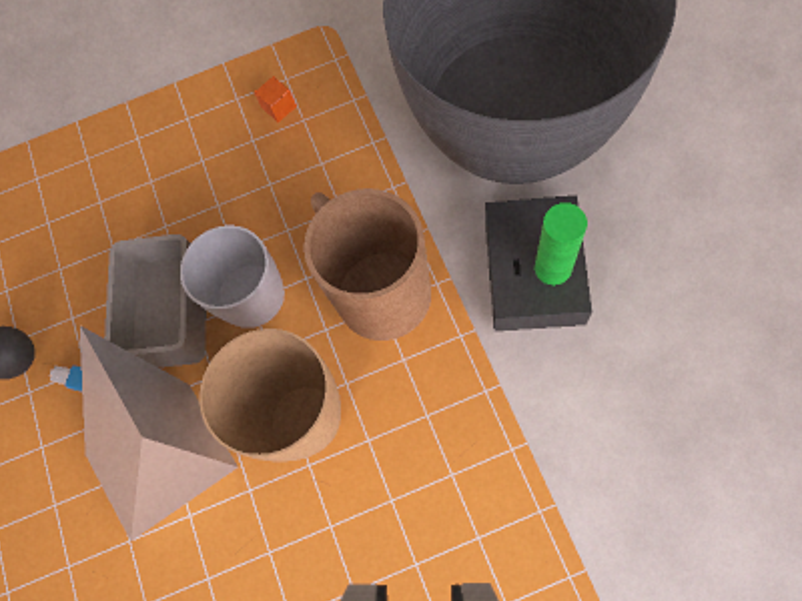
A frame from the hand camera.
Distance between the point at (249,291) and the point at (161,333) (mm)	73
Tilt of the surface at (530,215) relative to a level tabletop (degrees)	0
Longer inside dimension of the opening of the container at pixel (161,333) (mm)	82
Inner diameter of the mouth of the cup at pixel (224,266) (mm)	58
